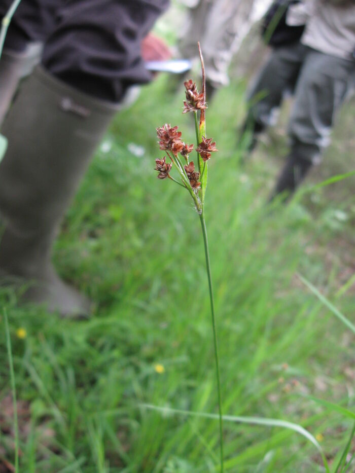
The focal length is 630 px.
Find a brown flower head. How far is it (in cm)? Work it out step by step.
Location: (193, 98)
Edge pixels: (189, 79), (195, 111)
Span in the image = √((195 - 189)² + (111 - 79)²) = 33 px
Physical span ≈ 1.1 cm
Depth = focal length × physical span / span in the image = 630 × 1.1 / 33 = 21.0 cm
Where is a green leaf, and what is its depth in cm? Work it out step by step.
Location: (247, 420)
Edge pixels: (142, 403), (320, 446)
Span in the image = √((320 - 142)² + (446 - 403)²) = 183 px
Physical span ≈ 8.8 cm
Depth = focal length × physical span / span in the image = 630 × 8.8 / 183 = 30.3 cm
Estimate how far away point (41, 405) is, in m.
0.436
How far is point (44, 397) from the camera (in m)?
0.446
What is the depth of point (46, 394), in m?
0.429
